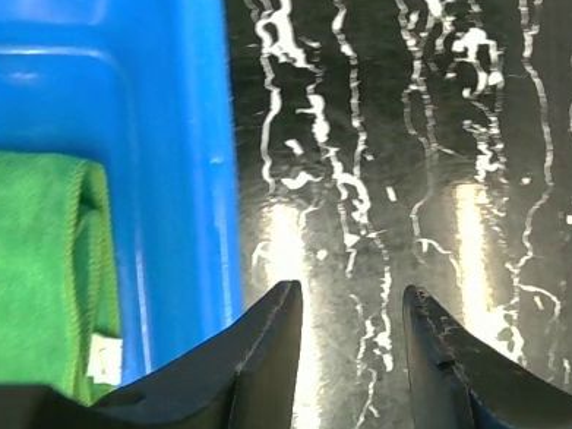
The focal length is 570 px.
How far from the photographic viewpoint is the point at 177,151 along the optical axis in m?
0.226

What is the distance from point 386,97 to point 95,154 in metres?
0.174

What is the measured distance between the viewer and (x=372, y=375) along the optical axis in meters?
0.368

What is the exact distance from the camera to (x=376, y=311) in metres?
0.366

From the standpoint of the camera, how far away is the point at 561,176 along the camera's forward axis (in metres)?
0.388

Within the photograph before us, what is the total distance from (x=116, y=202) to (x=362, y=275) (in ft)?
0.499

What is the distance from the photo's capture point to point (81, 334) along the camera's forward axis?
1.005 ft

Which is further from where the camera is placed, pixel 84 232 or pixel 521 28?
pixel 521 28

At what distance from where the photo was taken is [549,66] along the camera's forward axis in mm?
381

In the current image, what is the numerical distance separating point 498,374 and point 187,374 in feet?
0.154

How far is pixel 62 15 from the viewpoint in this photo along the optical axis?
0.279 m

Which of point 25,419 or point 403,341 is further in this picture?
point 403,341

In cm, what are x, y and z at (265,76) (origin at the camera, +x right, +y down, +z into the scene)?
(-1.1, -8.1, 34.2)

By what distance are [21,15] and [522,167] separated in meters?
0.308

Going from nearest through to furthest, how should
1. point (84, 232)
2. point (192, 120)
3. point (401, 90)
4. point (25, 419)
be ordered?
point (25, 419), point (192, 120), point (84, 232), point (401, 90)

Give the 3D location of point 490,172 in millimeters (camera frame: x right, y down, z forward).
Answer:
(140, -29, 376)

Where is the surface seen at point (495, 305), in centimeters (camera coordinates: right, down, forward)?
(14.6, 6.4, 38.4)

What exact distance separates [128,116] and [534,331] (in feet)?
1.001

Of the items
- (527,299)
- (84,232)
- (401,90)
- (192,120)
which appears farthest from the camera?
(527,299)

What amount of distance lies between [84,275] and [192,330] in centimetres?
9.8

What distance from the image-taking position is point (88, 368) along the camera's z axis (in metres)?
0.313

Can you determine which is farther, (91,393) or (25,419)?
(91,393)

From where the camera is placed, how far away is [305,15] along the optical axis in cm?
34.4
